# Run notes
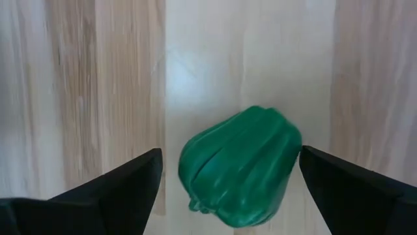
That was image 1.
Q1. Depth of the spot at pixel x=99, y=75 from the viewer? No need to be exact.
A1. Roughly 13 centimetres

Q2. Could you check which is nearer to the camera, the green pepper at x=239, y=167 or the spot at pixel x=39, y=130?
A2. The green pepper at x=239, y=167

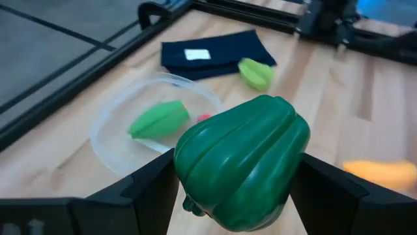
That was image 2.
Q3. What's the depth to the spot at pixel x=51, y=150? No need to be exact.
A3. Roughly 32 centimetres

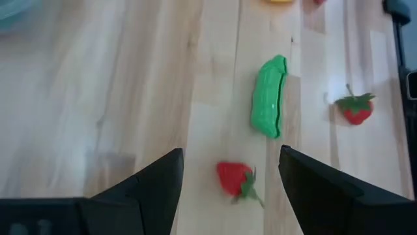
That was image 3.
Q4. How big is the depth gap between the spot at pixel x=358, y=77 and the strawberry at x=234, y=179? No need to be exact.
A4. Roughly 11 centimetres

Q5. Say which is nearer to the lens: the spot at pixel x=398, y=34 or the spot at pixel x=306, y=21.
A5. The spot at pixel x=306, y=21

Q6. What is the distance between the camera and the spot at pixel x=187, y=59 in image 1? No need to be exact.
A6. Roughly 12 centimetres

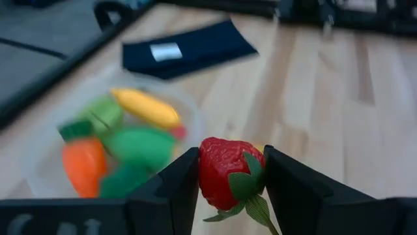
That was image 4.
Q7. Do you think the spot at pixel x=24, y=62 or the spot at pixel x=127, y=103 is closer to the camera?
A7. The spot at pixel x=127, y=103

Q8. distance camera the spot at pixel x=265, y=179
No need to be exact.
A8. Roughly 9 centimetres

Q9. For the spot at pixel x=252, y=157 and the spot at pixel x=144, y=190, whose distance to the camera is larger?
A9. The spot at pixel x=252, y=157

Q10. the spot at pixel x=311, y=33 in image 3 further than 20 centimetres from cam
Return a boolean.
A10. True

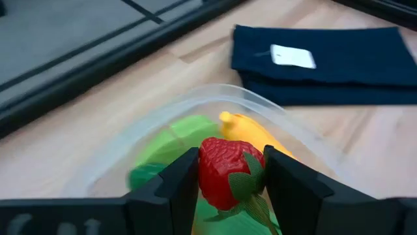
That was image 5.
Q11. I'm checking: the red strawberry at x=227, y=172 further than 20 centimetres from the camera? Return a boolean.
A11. False

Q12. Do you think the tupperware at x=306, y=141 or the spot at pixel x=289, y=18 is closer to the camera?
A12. The tupperware at x=306, y=141

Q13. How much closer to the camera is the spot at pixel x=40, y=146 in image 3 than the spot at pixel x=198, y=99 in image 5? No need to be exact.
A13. 7 centimetres

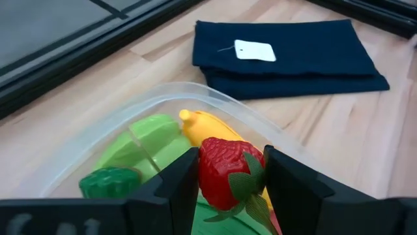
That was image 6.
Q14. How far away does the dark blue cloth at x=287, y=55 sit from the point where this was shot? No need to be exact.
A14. Roughly 27 centimetres

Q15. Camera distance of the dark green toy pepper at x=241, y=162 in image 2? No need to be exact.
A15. Roughly 7 centimetres

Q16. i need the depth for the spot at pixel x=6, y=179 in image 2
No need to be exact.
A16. Roughly 29 centimetres

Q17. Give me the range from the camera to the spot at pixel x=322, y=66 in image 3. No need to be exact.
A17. Roughly 28 centimetres

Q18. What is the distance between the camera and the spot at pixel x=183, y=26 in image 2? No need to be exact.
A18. Roughly 56 centimetres

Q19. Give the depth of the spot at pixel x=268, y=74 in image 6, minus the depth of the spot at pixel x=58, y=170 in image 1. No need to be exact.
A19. 10 centimetres

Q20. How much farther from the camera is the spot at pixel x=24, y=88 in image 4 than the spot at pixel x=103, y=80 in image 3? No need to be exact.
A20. 14 centimetres

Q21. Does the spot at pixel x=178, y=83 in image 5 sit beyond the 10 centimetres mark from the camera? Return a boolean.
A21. True

